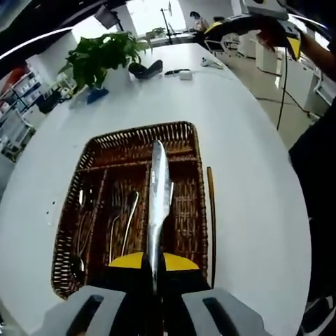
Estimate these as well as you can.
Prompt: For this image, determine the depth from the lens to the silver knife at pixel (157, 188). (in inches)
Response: 5.1 inches

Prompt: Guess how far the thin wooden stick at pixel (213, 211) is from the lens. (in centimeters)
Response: 23.2 centimeters

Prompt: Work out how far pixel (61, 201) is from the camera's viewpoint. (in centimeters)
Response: 30.3 centimeters

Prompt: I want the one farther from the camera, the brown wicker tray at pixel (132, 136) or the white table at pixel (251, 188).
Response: the brown wicker tray

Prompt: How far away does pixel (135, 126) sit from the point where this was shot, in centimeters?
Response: 40.0 centimeters

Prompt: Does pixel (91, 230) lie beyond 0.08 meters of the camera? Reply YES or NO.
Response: YES

